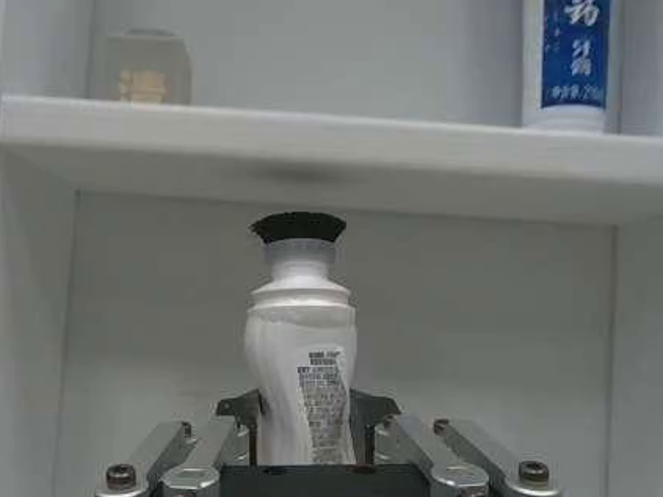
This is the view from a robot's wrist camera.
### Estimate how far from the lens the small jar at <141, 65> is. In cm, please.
24.4

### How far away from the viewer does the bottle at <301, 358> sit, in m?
0.201

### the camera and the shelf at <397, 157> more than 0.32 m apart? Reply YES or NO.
NO.

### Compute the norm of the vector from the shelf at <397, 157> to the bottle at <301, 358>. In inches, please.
2.9

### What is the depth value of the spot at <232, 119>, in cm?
20.3

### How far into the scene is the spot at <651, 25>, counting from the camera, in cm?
29.0

